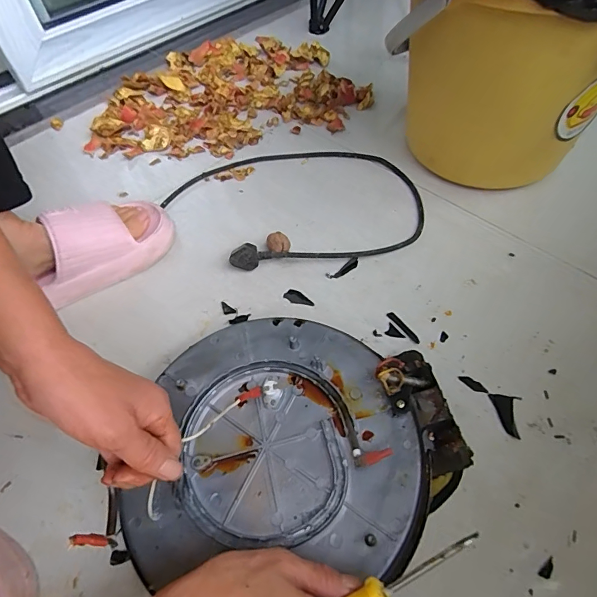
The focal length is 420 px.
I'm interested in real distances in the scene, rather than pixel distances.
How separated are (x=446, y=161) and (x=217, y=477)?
0.515m

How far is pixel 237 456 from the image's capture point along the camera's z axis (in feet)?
1.216

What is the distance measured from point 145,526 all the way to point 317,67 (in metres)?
0.848

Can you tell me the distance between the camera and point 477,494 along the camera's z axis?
1.239ft

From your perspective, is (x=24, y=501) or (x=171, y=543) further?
(x=24, y=501)

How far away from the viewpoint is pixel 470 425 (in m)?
0.413

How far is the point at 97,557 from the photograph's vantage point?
36.9 centimetres

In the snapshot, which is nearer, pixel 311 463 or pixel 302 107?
pixel 311 463

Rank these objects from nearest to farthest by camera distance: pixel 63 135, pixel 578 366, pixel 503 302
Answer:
pixel 578 366 → pixel 503 302 → pixel 63 135

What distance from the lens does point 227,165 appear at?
2.255 feet

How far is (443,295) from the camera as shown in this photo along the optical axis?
0.503 meters

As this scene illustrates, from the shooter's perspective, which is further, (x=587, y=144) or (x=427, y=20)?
(x=587, y=144)

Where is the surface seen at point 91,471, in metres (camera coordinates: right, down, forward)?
(-0.200, 0.167, 0.409)

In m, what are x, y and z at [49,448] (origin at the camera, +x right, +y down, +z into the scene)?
(-0.253, 0.153, 0.429)

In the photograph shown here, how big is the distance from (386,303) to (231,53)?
0.700 metres

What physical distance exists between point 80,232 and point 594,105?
622 mm

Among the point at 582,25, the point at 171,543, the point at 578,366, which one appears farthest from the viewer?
the point at 578,366

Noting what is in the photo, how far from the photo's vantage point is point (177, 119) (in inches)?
30.29

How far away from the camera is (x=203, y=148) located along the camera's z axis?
2.360ft

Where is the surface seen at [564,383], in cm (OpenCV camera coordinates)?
(27.2, 8.7, 43.1)

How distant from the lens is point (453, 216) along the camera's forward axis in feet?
1.948

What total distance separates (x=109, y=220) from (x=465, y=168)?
491mm

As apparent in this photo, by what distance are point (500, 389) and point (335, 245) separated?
0.263m
